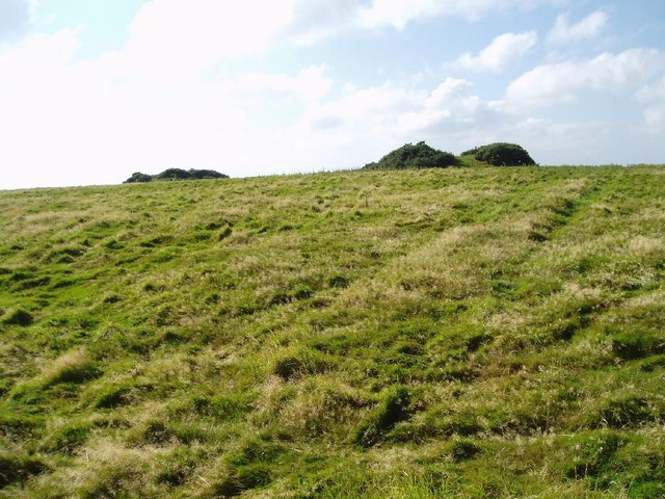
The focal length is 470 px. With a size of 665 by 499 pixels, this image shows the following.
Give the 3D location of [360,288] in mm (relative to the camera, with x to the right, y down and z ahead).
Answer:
(841, 1190, 14273)

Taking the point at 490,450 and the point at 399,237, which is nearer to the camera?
the point at 490,450

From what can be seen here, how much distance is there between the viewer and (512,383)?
8.88 m

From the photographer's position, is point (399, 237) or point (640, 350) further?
point (399, 237)

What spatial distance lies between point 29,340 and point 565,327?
14.8 metres

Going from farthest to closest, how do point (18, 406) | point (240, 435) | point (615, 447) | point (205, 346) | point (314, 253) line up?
point (314, 253), point (205, 346), point (18, 406), point (240, 435), point (615, 447)

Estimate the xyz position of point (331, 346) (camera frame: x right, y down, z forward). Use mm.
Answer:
(-12, 2337, 11242)

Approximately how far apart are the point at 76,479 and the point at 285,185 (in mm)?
31443

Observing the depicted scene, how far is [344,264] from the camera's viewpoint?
1719 centimetres

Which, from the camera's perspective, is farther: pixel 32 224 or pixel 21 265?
pixel 32 224

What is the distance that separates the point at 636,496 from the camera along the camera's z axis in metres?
5.83

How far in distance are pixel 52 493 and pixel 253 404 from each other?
11.7ft

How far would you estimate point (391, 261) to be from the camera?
17.2 metres

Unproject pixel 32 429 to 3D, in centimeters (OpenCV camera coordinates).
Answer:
(-593, 357, 925)

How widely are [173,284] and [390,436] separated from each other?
11366 mm

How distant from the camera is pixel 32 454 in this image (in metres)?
8.36

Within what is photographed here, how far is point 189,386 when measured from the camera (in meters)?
10.5

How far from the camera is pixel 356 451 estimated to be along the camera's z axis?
775 cm

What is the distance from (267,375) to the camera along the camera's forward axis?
34.2 feet

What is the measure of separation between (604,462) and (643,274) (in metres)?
8.22

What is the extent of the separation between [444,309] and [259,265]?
754cm

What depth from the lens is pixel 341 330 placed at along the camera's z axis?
11953 millimetres

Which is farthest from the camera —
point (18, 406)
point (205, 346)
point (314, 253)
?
point (314, 253)
